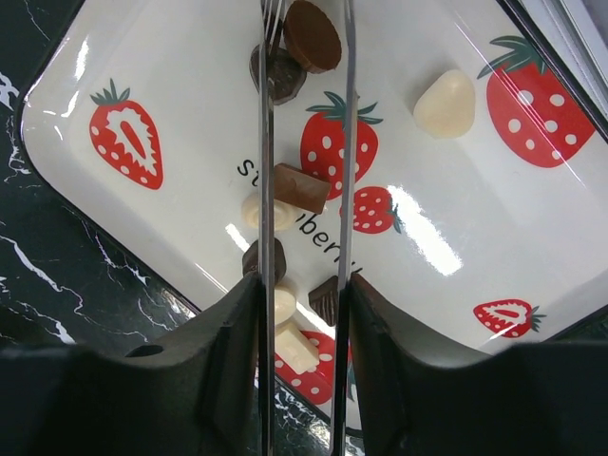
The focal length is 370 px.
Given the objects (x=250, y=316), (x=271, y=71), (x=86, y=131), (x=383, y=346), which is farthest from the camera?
(x=86, y=131)

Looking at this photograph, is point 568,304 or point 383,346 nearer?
point 383,346

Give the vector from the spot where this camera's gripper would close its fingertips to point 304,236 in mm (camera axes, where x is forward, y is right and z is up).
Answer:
(101, 0, 17)

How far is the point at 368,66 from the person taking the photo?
207 millimetres

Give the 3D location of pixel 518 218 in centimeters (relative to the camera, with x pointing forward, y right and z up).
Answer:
(23.0, 13.1, 0.8)

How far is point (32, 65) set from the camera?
23.1cm

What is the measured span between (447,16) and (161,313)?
0.913ft

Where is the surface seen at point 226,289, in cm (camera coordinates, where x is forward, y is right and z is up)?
(27.2, -5.9, -4.2)

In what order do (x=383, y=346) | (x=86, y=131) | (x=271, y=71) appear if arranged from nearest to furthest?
(x=383, y=346) < (x=271, y=71) < (x=86, y=131)

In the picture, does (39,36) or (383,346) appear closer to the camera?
(383,346)

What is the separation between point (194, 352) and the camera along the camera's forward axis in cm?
6.8

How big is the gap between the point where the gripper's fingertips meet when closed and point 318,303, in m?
0.111

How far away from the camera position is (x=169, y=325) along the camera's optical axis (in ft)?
0.976

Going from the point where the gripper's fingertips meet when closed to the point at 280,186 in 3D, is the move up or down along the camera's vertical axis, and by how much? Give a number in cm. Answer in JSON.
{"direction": "up", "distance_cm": 4.7}

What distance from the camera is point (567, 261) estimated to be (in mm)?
236

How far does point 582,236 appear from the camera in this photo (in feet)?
0.748

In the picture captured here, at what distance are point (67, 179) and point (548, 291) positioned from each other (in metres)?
0.327

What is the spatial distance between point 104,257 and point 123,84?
130mm

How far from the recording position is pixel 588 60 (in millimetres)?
187

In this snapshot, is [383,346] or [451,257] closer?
[383,346]

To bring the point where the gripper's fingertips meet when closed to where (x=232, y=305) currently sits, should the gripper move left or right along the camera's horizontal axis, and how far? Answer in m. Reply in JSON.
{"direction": "left", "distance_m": 0.019}

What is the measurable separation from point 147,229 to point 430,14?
219mm

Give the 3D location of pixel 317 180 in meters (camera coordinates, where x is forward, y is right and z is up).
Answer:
(0.220, 0.006, 0.030)

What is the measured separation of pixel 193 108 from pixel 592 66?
0.719 feet

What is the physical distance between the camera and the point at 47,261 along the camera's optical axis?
0.942 feet

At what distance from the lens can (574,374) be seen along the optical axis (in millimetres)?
33

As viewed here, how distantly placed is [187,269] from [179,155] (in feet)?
0.267
